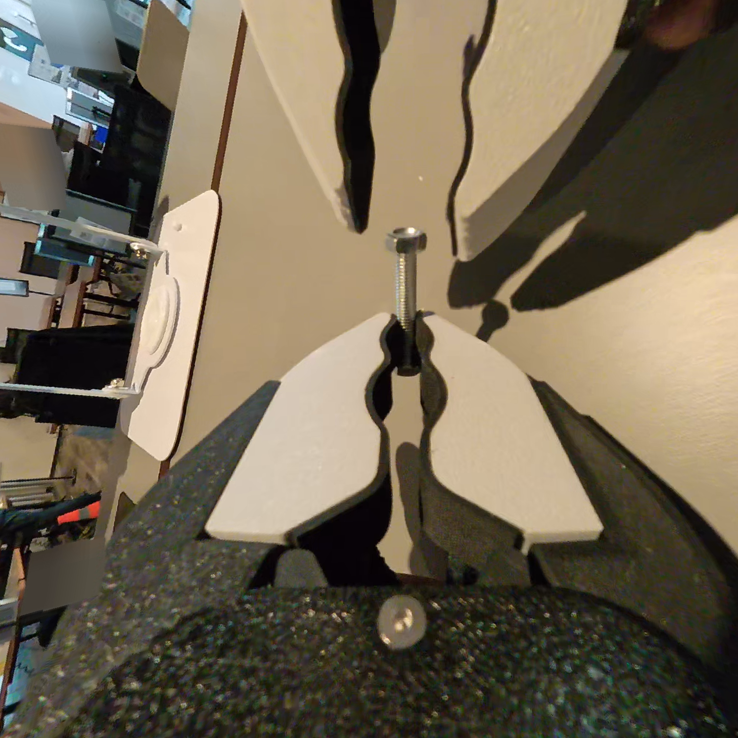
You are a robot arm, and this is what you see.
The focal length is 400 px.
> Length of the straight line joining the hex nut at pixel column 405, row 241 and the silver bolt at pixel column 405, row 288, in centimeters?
1.4 cm.
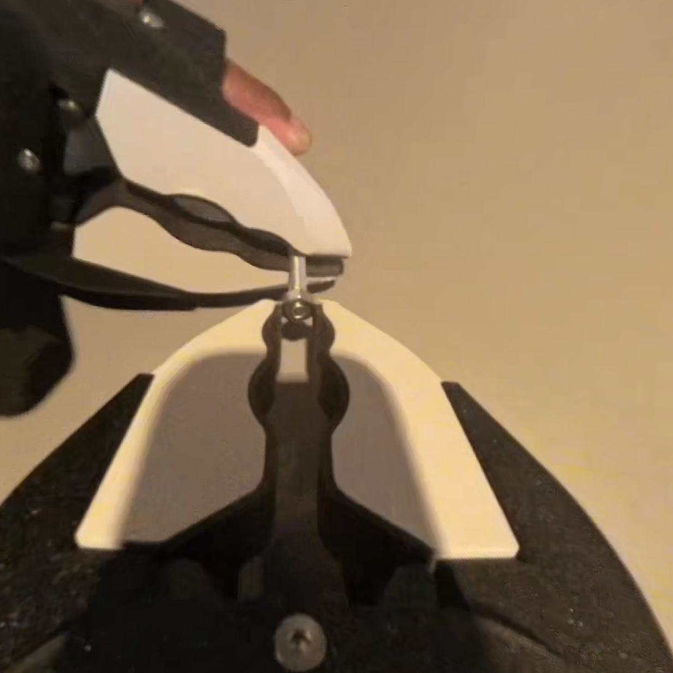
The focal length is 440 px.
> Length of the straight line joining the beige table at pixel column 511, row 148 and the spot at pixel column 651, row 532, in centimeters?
15.7 cm.
